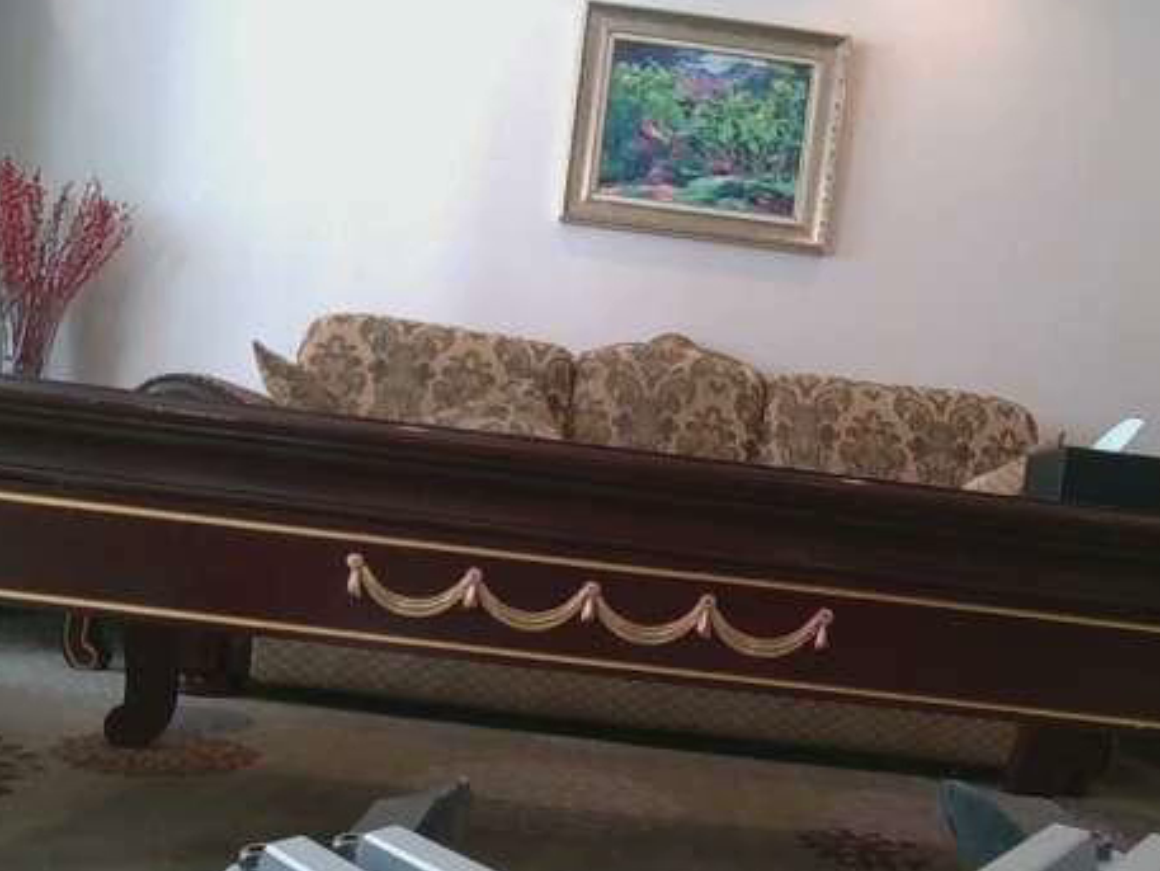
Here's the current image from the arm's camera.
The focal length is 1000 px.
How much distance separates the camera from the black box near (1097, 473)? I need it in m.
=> 1.11 m
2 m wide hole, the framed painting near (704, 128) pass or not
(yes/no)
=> yes
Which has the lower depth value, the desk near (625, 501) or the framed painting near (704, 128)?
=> the desk
